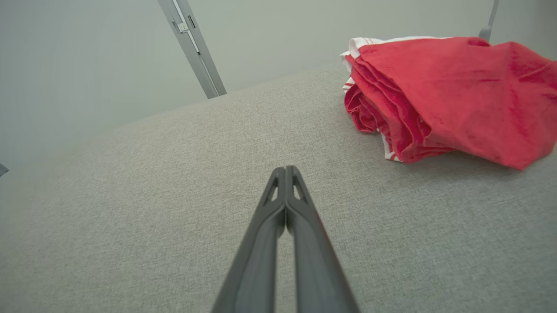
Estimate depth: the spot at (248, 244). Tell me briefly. The camera sees the spot at (248, 244) at a depth of 2.5 in.
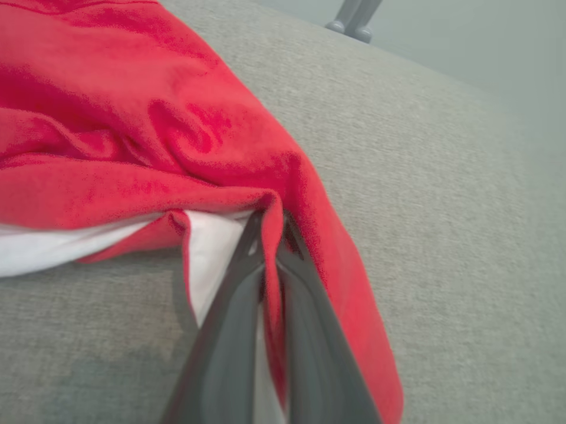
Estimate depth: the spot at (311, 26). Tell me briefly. The camera sees the spot at (311, 26) at a depth of 9.9 in.
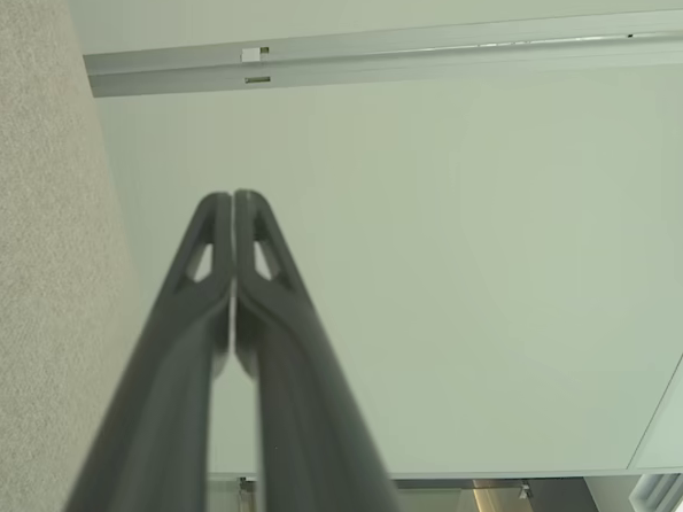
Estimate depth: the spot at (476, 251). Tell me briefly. The camera sees the spot at (476, 251) at a depth of 37.5 in.
